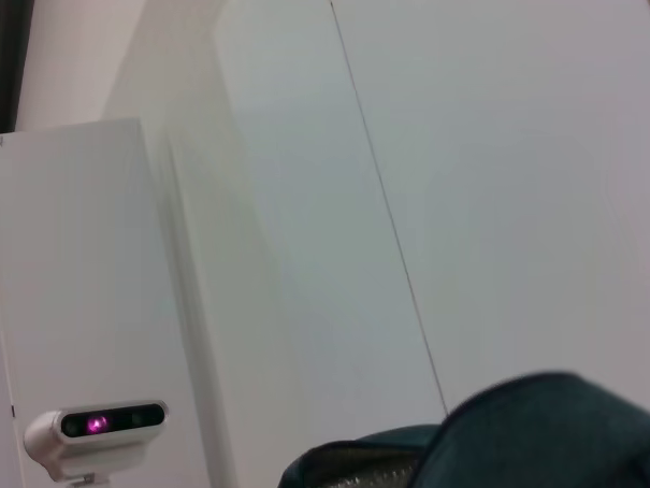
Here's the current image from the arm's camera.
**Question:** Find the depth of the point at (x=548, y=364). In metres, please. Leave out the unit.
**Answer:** 0.60

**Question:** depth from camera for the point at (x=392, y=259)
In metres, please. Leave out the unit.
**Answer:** 0.78

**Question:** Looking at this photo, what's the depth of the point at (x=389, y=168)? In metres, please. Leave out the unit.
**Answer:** 0.76

